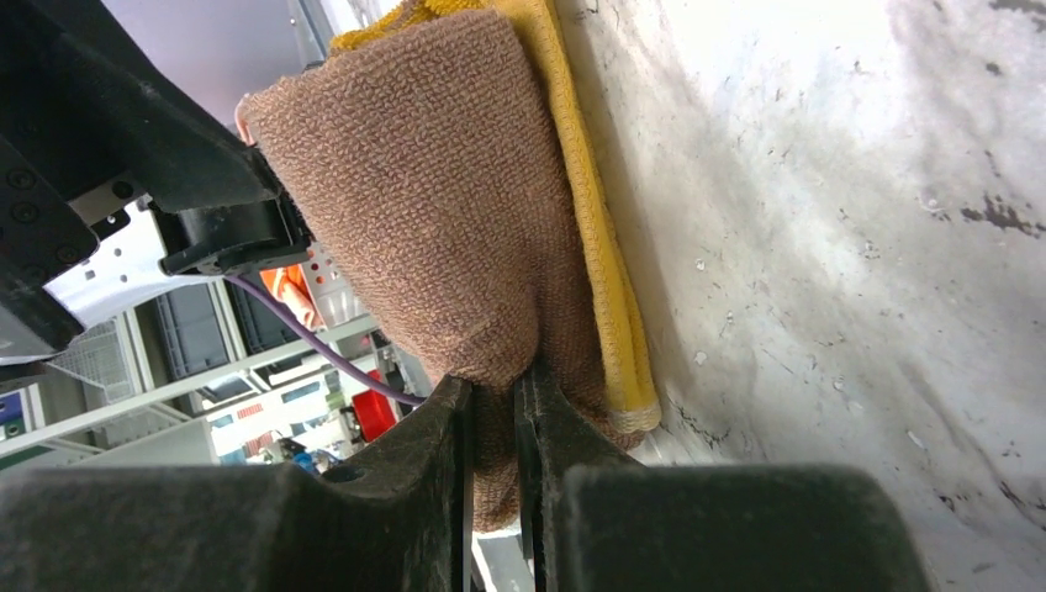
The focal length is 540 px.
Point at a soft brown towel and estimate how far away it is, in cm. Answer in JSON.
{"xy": [405, 135], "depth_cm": 10.5}
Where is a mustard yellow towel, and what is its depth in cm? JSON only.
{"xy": [633, 407], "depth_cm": 12.9}
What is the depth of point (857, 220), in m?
0.076
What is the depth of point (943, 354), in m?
0.071
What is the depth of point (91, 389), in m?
1.883
